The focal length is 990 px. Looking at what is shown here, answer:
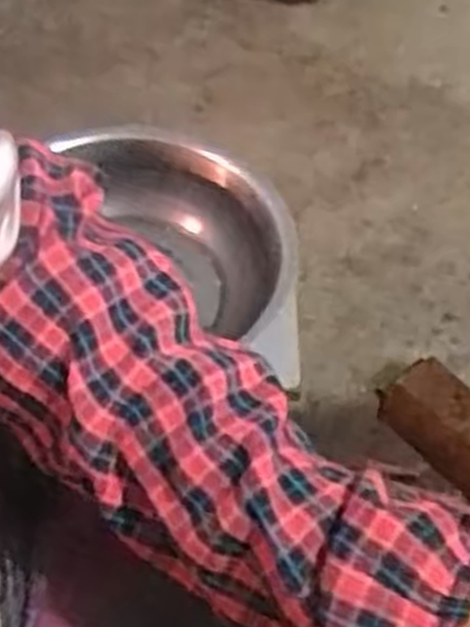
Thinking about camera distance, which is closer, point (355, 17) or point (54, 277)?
point (54, 277)

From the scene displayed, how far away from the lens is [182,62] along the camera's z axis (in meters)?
1.39

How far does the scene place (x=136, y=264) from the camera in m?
0.40

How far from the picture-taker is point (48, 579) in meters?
0.47

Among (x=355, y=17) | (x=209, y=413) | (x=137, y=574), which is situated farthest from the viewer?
(x=355, y=17)

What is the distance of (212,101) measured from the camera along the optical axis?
133.3 centimetres

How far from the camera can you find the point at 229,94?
1344mm

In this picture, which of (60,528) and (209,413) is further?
(60,528)

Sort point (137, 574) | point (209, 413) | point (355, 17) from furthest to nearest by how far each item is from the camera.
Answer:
point (355, 17) → point (137, 574) → point (209, 413)

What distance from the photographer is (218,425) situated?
1.232ft

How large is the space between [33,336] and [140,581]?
0.504ft

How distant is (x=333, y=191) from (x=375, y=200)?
0.173 feet

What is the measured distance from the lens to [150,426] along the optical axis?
0.38 m

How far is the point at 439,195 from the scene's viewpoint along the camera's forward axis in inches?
48.68

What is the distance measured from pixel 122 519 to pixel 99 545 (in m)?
0.09

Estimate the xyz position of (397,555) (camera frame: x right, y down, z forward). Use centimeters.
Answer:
(5.4, 8.0, 33.4)

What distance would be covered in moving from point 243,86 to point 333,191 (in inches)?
9.02

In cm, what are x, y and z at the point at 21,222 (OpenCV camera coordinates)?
(-8.5, -3.6, 38.9)

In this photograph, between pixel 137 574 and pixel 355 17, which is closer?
pixel 137 574

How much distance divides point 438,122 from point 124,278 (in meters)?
1.04

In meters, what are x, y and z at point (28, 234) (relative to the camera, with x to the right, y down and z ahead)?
(-0.084, -0.032, 0.395)

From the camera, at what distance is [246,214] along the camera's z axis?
0.88m

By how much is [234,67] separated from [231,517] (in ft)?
3.65
